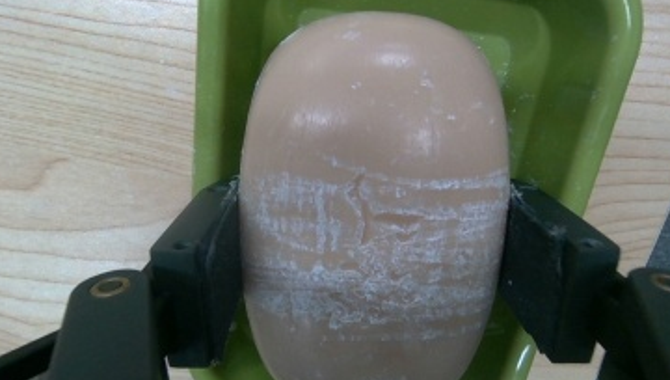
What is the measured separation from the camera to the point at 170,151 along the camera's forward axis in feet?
0.431

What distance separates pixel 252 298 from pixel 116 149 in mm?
78

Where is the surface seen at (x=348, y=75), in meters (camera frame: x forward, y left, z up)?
(0.070, -0.002, 0.020)

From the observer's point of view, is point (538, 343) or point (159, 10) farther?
point (159, 10)

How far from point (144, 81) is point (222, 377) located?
0.089 metres

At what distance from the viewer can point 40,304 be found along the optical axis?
15.1 centimetres

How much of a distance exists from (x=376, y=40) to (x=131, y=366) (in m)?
0.062

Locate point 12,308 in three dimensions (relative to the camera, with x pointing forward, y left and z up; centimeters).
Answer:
(15.2, 12.0, -4.4)

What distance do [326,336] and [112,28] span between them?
0.109m

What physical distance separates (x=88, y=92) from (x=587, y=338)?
0.147 metres

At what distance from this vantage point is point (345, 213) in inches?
2.90

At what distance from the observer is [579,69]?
0.312 ft

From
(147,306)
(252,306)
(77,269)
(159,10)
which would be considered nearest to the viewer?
(147,306)

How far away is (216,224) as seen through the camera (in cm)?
7.5

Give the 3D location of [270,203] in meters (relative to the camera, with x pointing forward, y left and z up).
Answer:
(0.077, 0.012, -0.003)

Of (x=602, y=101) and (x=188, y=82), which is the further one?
(x=188, y=82)

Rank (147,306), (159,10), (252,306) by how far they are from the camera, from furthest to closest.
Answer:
1. (159,10)
2. (252,306)
3. (147,306)

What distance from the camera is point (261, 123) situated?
7.5 centimetres

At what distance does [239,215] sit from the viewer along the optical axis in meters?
0.085

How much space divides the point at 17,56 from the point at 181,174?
0.196 feet

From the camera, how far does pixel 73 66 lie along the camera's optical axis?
126 mm

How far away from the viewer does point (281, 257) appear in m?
0.079
